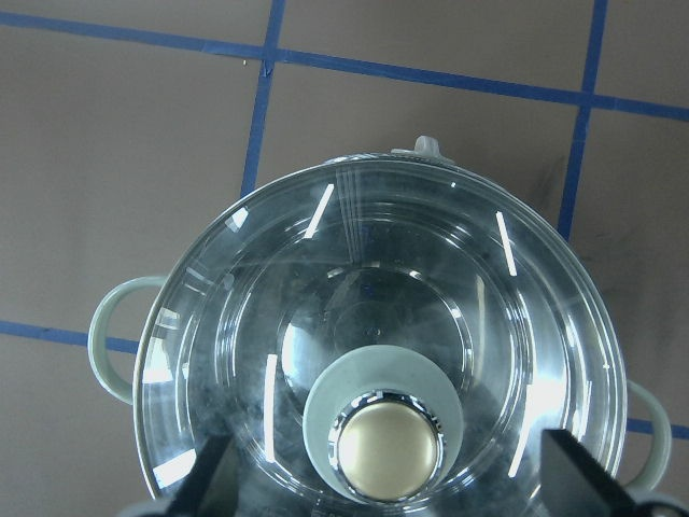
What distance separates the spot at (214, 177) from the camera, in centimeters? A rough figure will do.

39 cm

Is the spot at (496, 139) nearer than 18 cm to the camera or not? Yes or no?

no

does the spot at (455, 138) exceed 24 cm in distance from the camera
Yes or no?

yes

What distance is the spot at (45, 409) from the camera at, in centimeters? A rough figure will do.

39 cm

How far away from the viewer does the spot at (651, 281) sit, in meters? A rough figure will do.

0.38 m

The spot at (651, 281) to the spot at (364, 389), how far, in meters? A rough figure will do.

0.29 m

